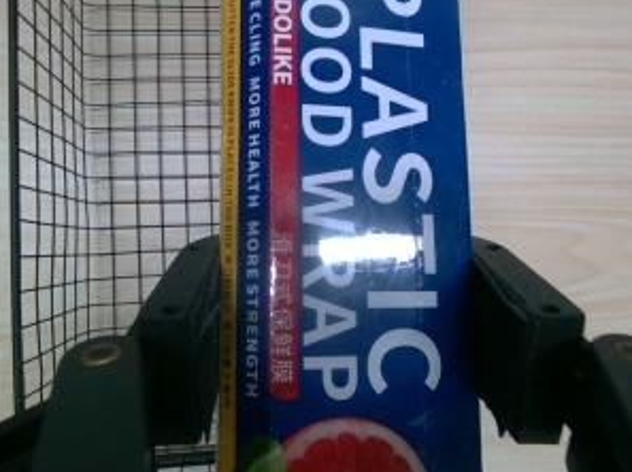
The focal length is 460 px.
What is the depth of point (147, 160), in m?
0.243
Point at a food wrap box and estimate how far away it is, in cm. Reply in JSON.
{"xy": [350, 400], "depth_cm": 7.9}
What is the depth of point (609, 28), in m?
0.274
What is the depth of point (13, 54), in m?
0.170
